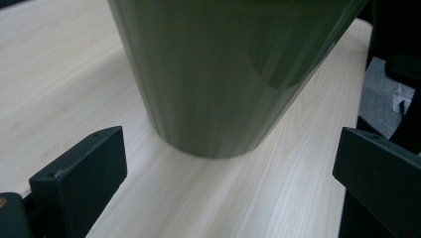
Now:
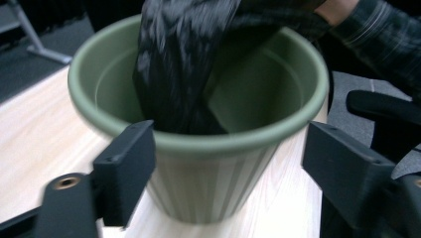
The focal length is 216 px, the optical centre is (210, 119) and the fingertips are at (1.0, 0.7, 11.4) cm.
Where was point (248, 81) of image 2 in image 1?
out of view
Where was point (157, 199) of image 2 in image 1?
[152, 119]
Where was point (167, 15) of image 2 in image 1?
out of view
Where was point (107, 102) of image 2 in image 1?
out of view
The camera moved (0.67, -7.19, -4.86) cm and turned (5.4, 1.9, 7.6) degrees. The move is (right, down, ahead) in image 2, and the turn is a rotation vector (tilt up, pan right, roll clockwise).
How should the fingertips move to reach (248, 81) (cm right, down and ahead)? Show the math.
Match in image 1: out of view, so can't triangulate
Depth: about 28.4 cm
Right of the camera = (x - centre x) * depth / focal length = (248 - 210) * 28.4 / 216 = 5.0 cm
Down from the camera = (y - centre y) * depth / focal length = (81 - 119) * 28.4 / 216 = -5.0 cm
Offset = (right, down, depth) - fingertips = (5.0, -5.0, 28.4) - (1.0, 0.7, 11.4) = (4.0, -5.7, 17.0) cm
Between the fingers? no
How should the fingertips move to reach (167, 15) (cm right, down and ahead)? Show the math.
Match in image 1: out of view, so can't triangulate
Depth: about 19.1 cm
Right of the camera = (x - centre x) * depth / focal length = (167 - 210) * 19.1 / 216 = -3.8 cm
Down from the camera = (y - centre y) * depth / focal length = (15 - 119) * 19.1 / 216 = -9.2 cm
Offset = (right, down, depth) - fingertips = (-3.8, -9.2, 19.1) - (1.0, 0.7, 11.4) = (-4.8, -9.9, 7.7) cm
Between the fingers? no
